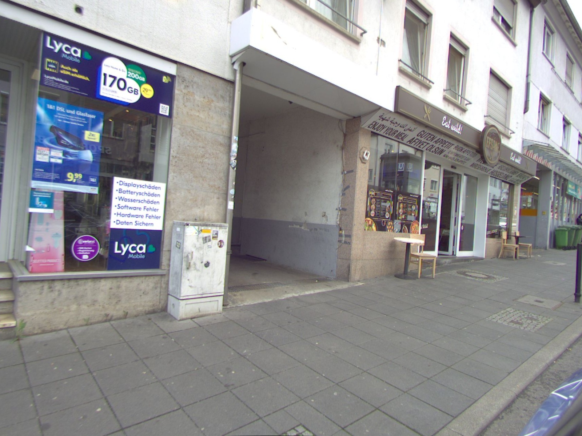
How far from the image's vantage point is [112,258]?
12.7 feet

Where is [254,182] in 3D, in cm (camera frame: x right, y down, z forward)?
(-91, -86, 900)

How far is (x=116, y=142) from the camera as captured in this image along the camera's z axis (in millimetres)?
7553

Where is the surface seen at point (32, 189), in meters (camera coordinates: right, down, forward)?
(-2.48, -0.27, 3.35)

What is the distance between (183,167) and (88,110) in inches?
45.8

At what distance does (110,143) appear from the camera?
7.73 m

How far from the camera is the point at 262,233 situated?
866cm

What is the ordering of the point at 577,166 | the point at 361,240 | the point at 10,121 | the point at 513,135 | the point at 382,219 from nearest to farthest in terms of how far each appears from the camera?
the point at 10,121 < the point at 361,240 < the point at 382,219 < the point at 513,135 < the point at 577,166

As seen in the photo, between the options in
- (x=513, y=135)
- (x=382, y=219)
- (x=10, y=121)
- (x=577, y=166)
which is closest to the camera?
(x=10, y=121)

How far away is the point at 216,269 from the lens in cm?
661

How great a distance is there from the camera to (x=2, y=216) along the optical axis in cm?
404

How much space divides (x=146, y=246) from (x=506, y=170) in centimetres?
1115

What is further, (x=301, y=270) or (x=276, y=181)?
(x=276, y=181)

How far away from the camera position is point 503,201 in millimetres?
12151

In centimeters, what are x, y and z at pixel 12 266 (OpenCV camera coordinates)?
(-305, 51, 381)

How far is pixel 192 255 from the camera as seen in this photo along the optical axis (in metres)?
4.11

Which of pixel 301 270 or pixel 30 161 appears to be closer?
pixel 30 161

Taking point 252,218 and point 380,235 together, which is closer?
point 380,235

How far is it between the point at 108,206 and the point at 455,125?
7.24m

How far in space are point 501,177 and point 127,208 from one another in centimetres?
1193

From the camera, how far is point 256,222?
29.1 ft

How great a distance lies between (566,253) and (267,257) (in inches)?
480

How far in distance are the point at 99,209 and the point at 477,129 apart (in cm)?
849
